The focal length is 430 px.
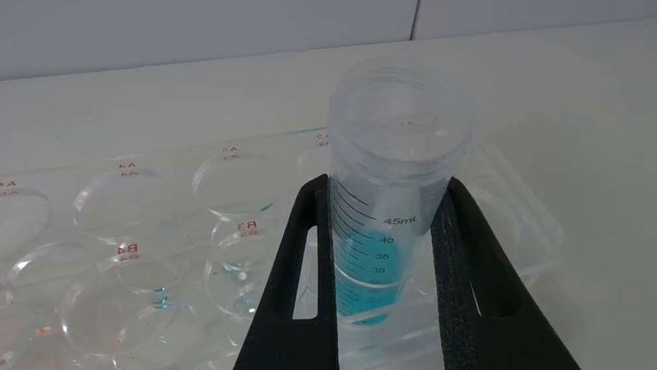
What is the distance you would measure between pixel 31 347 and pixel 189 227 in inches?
3.34

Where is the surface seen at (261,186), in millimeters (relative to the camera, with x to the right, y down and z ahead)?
(-39, 1, 252)

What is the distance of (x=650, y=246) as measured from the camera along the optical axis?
0.781ft

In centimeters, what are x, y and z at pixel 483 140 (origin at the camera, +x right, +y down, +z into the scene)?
(10.9, -3.1, 29.3)

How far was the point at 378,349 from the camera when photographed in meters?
0.189

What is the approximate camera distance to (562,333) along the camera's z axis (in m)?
0.199

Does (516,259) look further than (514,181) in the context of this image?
No

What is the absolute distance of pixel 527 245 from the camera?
232mm

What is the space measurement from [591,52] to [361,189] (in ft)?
1.284

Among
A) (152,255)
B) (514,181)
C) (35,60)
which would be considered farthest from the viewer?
(35,60)

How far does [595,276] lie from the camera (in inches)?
8.76

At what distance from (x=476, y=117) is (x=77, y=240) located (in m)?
0.266

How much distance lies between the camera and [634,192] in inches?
10.55

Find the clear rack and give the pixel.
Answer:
(125,282)

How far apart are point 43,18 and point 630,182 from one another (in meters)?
0.400

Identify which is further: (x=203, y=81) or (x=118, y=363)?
(x=203, y=81)

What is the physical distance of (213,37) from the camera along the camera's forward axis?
1.057 ft

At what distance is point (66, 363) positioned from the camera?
175 millimetres

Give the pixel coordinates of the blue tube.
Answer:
[389, 185]
